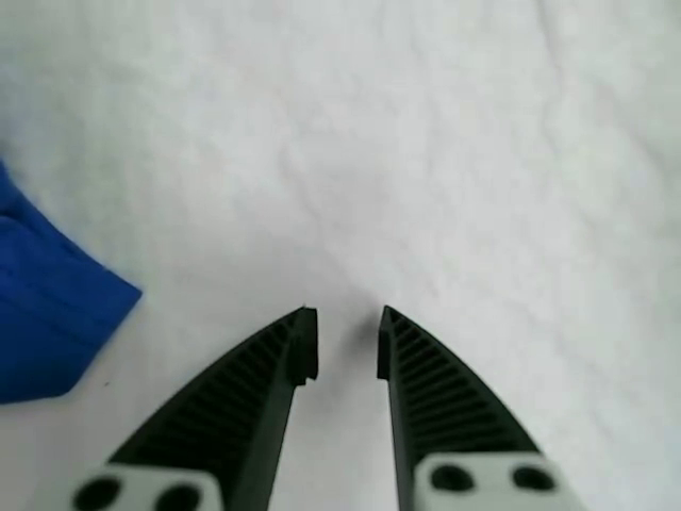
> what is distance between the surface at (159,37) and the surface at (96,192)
5.2 cm
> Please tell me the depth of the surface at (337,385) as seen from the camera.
15.9 cm
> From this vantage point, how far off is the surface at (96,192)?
15.5 cm
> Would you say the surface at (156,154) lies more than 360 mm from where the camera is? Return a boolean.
false
